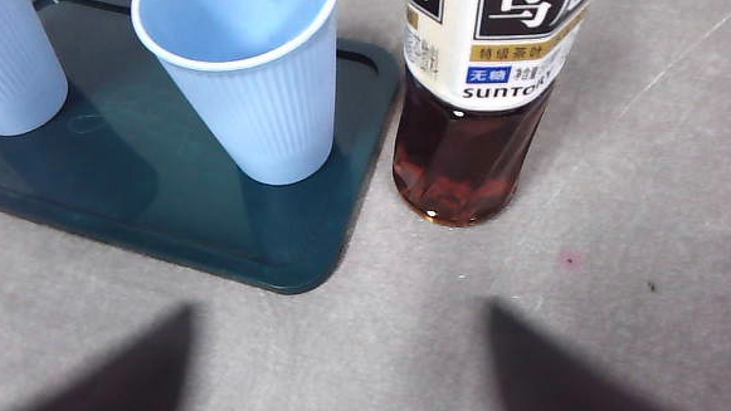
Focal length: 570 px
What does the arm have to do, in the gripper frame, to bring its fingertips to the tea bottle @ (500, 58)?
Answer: Right by 5.2 centimetres, up by 4.2 centimetres and forward by 8.2 centimetres
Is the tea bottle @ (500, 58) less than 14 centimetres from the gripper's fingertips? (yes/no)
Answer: Yes
